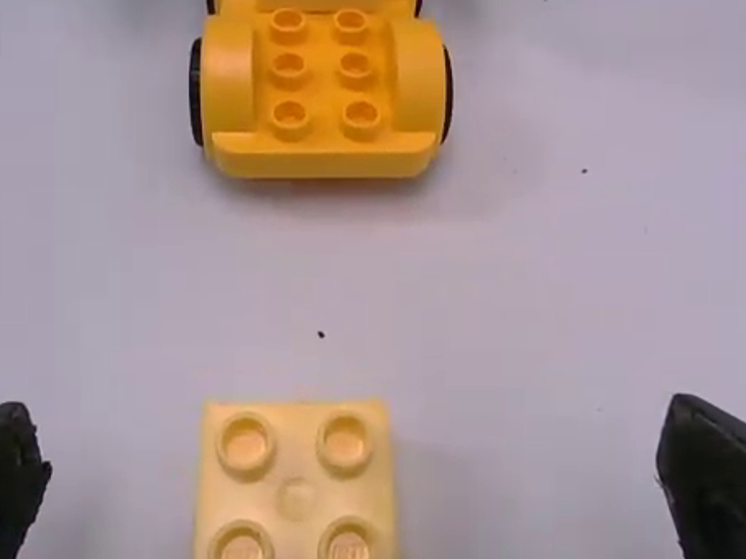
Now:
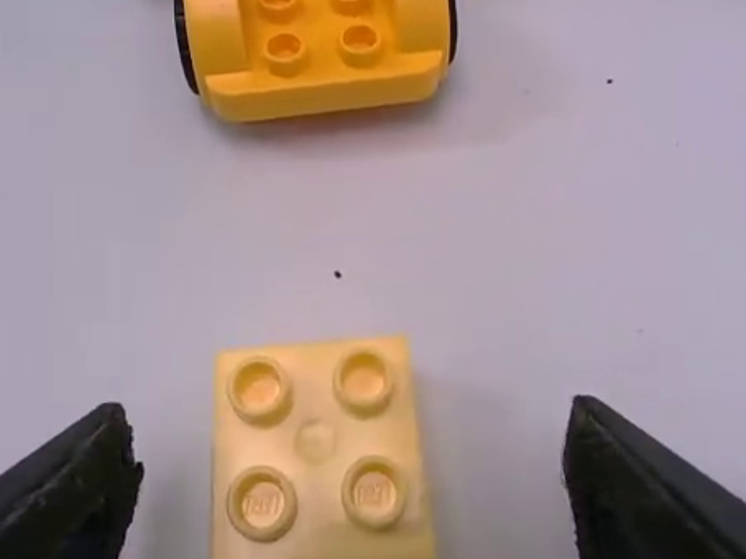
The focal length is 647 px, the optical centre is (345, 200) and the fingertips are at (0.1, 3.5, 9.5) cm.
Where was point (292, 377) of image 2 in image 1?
[277, 435]
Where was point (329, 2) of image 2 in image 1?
[336, 76]
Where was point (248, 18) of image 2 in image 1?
[259, 82]
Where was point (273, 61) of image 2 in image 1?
[278, 126]
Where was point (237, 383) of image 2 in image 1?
[225, 437]
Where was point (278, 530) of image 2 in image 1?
out of view
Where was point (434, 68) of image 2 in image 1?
[427, 148]
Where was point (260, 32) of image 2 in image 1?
[269, 96]
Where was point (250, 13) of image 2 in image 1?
[261, 78]
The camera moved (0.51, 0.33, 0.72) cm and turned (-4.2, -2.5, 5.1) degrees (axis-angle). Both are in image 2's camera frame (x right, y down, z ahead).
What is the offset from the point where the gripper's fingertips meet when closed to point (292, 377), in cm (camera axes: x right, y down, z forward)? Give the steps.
Match in image 1: (277, 435)
Lens distortion: small
Corrected for the turn = (277, 435) rotated by (4.2, 2.5, -5.1) degrees = (325, 386)
Disparity in x = 325 - 292 = 33 px
Pixels from centre = 325 - 345 = -20 px
Depth = (focal length * move right - pixels from centre * move ahead) / disparity = (647 * 0.51 - (-20) * 0.72) / 33 = (329.97 - (-14.4)) / 33 = 344.37 / 33 = 10.4 cm
Right of the camera = (x - centre x) * depth / focal length = (292 - 345) * 10.4 / 647 = -0.9 cm
Down from the camera = (y - centre y) * depth / focal length = (377 - 200) * 10.4 / 647 = 2.8 cm
Offset = (right, down, depth) - fingertips = (-0.9, 2.8, 10.4) - (0.1, 3.5, 9.5) = (-1.0, -0.7, 0.9) cm
Between the fingers? maybe
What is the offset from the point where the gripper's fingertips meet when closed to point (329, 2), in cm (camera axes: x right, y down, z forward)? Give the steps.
Match in image 1: (336, 76)
Lens distortion: small
Corrected for the turn = (336, 76) rotated by (4.2, 2.5, -5.1) degrees = (351, 26)
Disparity in y = 26 - 2 = 24 px
Pixels from centre = 26 - 200 = -174 px
Depth = (focal length * move down - pixels from centre * move ahead) / disparity = (647 * 0.33 - (-174) * 0.72) / 24 = (213.51 - (-125.28)) / 24 = 338.79 / 24 = 14.1 cm
Right of the camera = (x - centre x) * depth / focal length = (329 - 345) * 14.1 / 647 = -0.3 cm
Down from the camera = (y - centre y) * depth / focal length = (2 - 200) * 14.1 / 647 = -4.3 cm
Offset = (right, down, depth) - fingertips = (-0.3, -4.3, 14.1) - (0.1, 3.5, 9.5) = (-0.4, -7.8, 4.6) cm
Between the fingers? no
